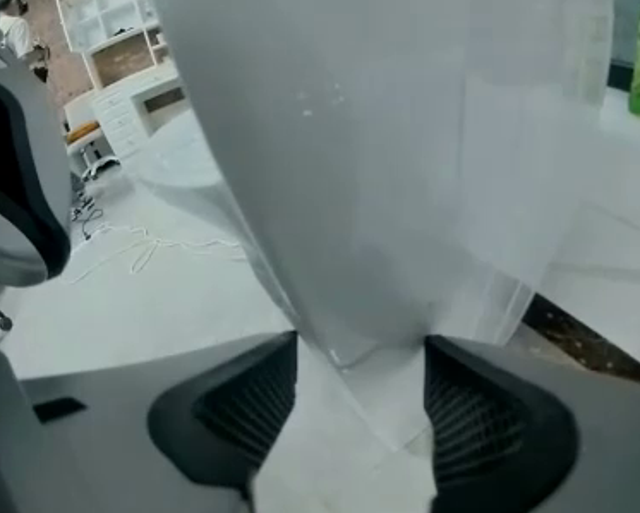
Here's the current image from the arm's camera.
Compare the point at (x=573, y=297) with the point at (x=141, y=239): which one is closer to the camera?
The point at (x=573, y=297).
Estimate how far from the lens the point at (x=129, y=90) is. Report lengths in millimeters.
1865 millimetres.
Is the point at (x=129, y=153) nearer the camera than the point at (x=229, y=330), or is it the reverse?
The point at (x=229, y=330).
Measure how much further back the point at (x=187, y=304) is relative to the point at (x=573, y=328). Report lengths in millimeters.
377 millimetres.
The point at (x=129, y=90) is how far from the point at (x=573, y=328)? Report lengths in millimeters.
3174 millimetres.
